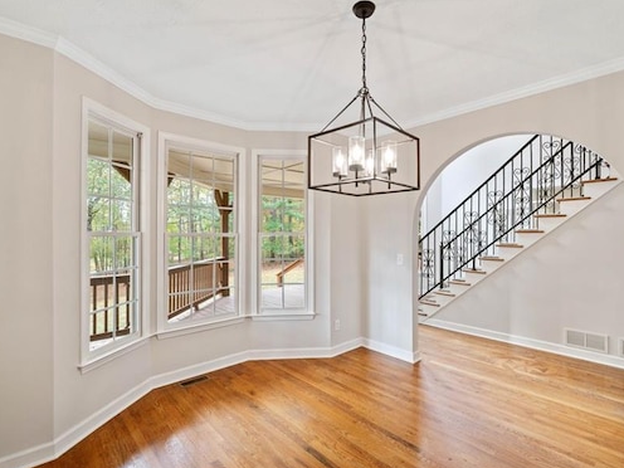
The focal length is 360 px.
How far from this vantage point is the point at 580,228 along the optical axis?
414 cm

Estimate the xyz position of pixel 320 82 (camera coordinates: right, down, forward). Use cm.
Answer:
(8, -133, 313)

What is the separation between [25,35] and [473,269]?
5457 millimetres

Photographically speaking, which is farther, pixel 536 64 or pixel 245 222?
pixel 245 222

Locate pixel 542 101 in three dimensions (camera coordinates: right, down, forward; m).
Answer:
(2.03, -1.17, 3.01)

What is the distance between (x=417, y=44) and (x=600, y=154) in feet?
5.66

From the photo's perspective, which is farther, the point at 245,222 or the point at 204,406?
the point at 245,222

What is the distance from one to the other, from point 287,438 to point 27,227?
2258 mm

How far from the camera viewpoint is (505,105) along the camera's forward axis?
10.7 ft

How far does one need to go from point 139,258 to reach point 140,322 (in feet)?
1.95

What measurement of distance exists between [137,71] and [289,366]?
321 centimetres

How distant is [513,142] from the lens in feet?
22.1

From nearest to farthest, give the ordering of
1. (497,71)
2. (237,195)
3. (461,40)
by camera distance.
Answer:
(461,40)
(497,71)
(237,195)

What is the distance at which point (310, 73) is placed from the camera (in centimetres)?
296

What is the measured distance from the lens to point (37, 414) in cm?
251

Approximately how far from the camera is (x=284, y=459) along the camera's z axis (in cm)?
244

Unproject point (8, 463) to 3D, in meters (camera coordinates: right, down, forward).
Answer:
(-1.89, 1.43, 2.42)

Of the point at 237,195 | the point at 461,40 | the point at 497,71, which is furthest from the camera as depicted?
the point at 237,195

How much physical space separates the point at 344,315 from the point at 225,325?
4.65 ft

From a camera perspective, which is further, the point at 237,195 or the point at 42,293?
the point at 237,195

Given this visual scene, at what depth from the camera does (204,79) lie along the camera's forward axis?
123 inches

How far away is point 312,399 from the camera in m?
3.28

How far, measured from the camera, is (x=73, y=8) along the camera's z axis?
2163 millimetres
